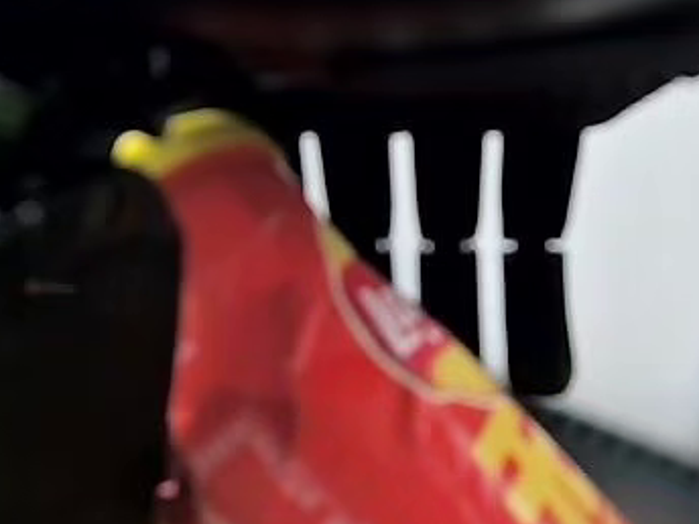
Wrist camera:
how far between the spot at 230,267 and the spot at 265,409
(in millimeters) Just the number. 17
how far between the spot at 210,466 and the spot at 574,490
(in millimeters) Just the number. 48
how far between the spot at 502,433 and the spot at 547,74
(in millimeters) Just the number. 46
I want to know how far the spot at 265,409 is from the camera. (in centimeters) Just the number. 7
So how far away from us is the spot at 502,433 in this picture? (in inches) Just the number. 3
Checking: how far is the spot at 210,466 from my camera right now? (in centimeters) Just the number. 7
